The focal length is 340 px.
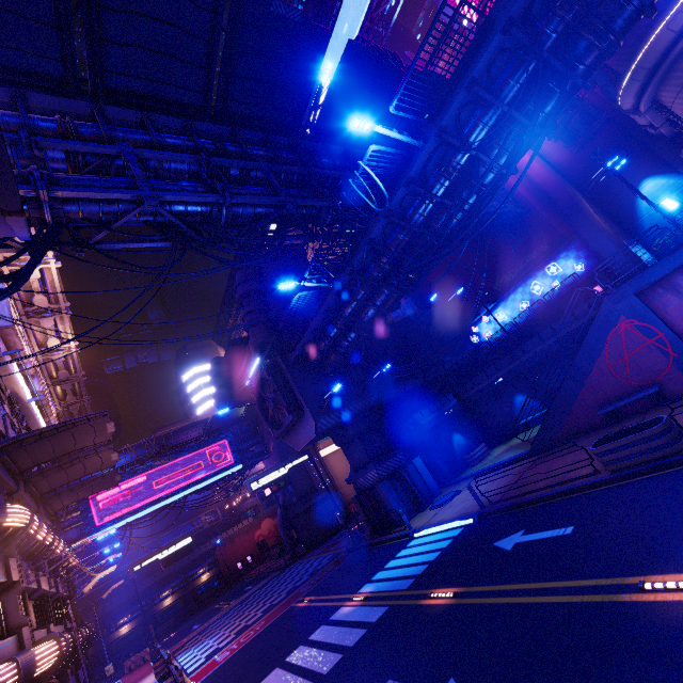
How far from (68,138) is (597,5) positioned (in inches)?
636

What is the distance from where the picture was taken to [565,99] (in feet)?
36.6

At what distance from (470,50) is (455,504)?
19.2m

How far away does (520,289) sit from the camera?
29.5 metres

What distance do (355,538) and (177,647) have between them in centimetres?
1939

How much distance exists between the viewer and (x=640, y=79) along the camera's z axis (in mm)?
17125

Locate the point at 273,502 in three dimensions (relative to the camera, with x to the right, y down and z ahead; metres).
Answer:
(-11.79, 27.94, 59.41)

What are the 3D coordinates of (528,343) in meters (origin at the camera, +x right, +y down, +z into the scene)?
(13.06, 0.11, 23.81)

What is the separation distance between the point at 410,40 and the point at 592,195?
6486 cm

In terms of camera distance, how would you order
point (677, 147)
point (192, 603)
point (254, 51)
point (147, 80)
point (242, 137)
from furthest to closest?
point (192, 603) > point (677, 147) > point (242, 137) > point (254, 51) > point (147, 80)

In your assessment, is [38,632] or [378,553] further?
[378,553]

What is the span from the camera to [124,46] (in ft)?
36.7

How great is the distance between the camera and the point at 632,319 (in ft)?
46.5

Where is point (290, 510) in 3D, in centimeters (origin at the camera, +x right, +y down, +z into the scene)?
(-581, 1938, 3912)

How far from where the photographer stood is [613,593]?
642cm

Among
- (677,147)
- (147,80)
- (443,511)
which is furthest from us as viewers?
(677,147)

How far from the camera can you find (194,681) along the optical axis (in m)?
16.7

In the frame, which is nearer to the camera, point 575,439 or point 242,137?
point 242,137

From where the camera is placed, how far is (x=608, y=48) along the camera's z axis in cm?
1013

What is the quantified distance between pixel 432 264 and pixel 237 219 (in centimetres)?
848

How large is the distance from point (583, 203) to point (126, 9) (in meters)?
29.2

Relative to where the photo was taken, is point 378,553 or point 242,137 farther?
point 378,553

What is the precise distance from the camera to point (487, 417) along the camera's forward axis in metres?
27.5
